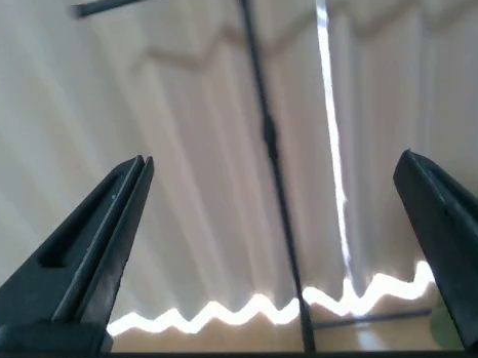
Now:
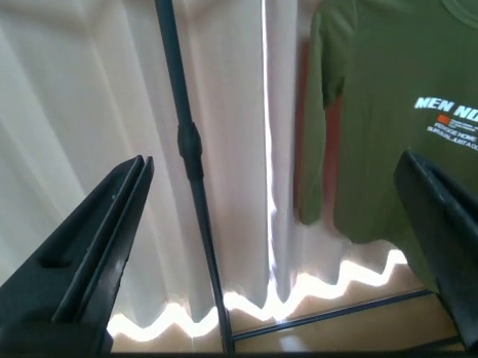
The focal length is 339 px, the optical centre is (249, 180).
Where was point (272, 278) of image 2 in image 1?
[348, 274]
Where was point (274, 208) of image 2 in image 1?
[344, 199]
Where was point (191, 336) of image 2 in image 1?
[275, 324]
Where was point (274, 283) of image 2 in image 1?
[350, 279]
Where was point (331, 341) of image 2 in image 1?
[409, 338]
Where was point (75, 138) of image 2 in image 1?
[191, 142]
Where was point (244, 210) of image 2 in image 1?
[319, 204]
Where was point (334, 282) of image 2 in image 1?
[410, 281]
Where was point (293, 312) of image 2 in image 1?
[372, 309]
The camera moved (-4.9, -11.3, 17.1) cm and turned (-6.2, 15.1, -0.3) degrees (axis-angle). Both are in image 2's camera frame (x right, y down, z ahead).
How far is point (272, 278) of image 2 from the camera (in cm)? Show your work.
Match in image 1: (348, 274)
Lens distortion: small
With the camera's turn undone = (348, 274) rotated by (6.2, -15.1, 0.3) degrees = (254, 233)
Shift in y = 233 - 278 = -45 px
Pixels from centre = 233 - 180 = 53 px
Depth = (focal length × move down - pixels from centre × move ahead) / shift = (339 × (-11.3) - 53 × 17.1) / (-45) = (-3830.7 - 906.3) / (-45) = -4737 / (-45) = 105.3 cm
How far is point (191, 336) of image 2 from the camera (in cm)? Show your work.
Match in image 1: (275, 324)
Lens distortion: small
With the camera's turn undone = (275, 324) rotated by (6.2, -15.1, 0.3) degrees = (185, 284)
Shift in y = 284 - 336 = -52 px
Pixels from centre = 284 - 180 = 104 px
Depth = (focal length × move down - pixels from centre × move ahead) / shift = (339 × (-11.3) - 104 × 17.1) / (-52) = (-3830.7 - 1778.4) / (-52) = -5609.1 / (-52) = 107.9 cm
